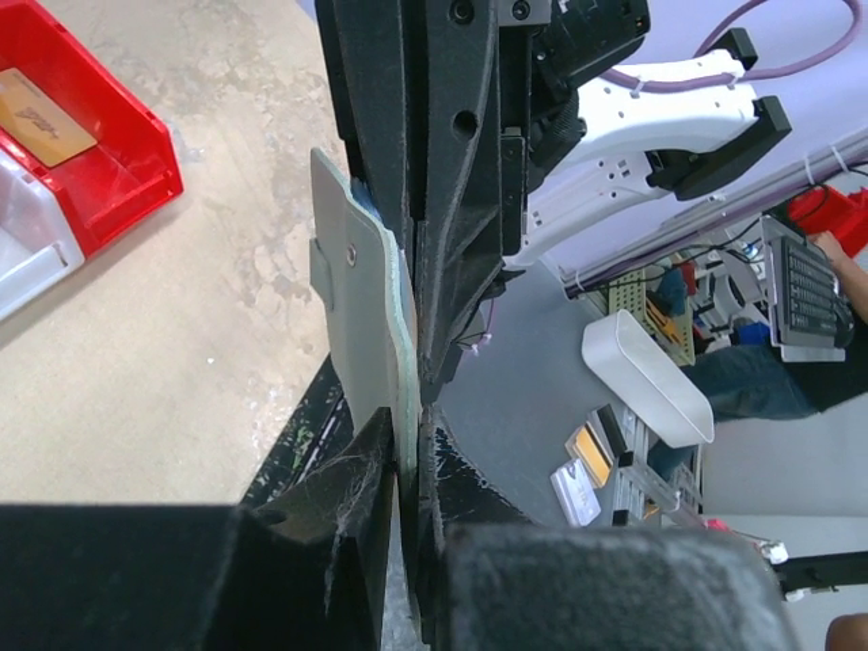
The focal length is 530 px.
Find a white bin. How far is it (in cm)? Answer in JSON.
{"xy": [619, 351], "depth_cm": 90.3}
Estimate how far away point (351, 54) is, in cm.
16.6
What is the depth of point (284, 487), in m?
0.515
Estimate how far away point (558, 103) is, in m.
0.285
